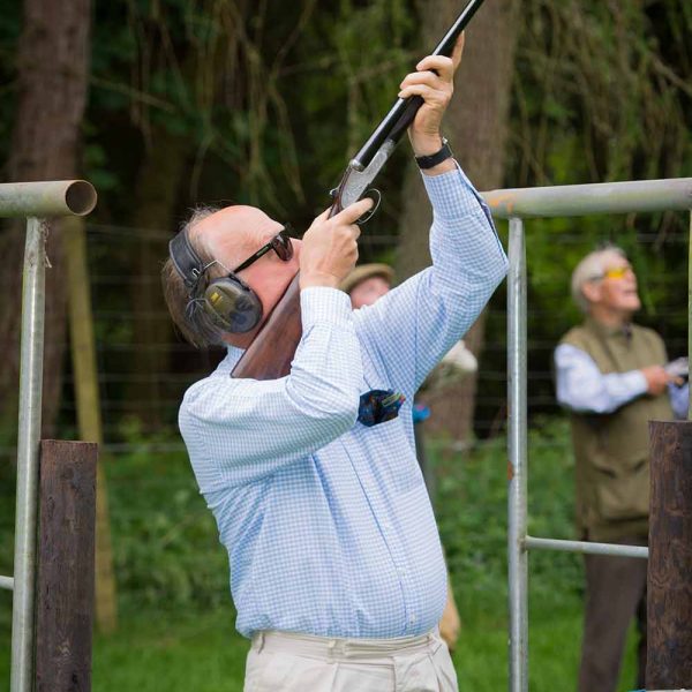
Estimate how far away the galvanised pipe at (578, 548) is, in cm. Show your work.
Endpoints: (523, 541), (648, 552)
True size ~ 24.2 cm
Size in the image = sqrt((648 - 523)**2 + (552 - 541)**2) = 125 px
Focal length ~ 2580 px
Distance from the camera = focal length * true size / size in the image = 2580 * 24.2 / 125 = 499.5 cm
